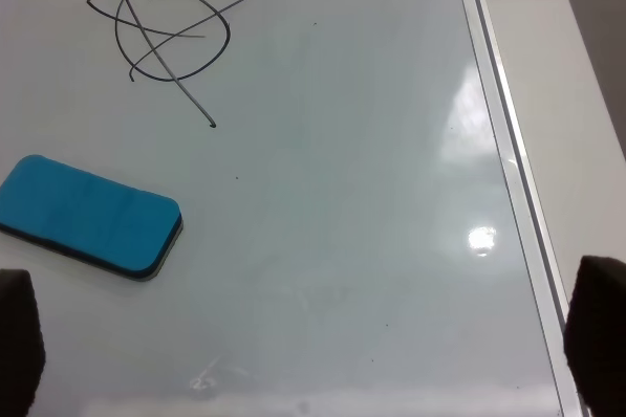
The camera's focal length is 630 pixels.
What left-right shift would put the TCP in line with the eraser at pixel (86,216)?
left by 124 millimetres

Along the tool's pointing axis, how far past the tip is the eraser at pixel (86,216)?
241 millimetres

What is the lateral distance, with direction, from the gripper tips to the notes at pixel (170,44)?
left by 93 millimetres

